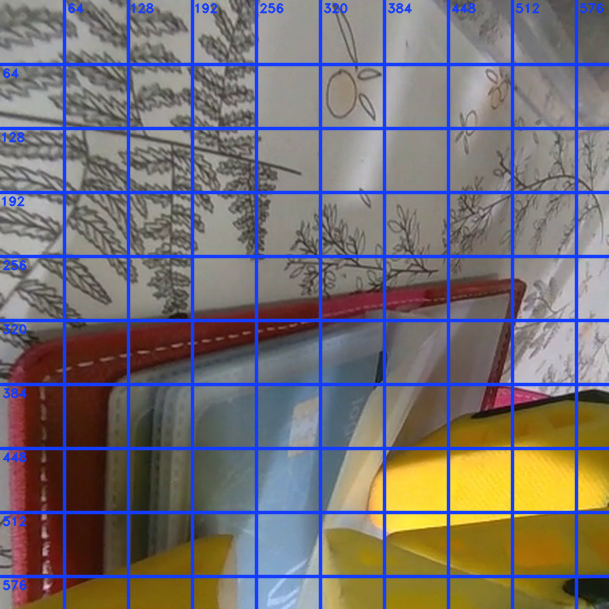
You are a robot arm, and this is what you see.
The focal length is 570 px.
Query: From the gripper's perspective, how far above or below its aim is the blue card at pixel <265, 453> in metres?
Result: up 0.014m
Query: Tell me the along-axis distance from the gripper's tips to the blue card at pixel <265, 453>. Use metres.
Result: 0.011m
